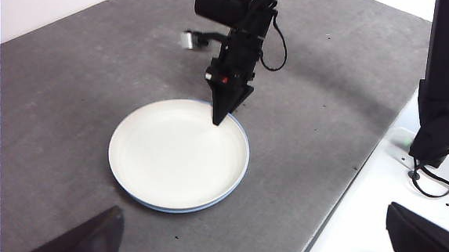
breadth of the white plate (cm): 22.2
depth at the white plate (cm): 58.0
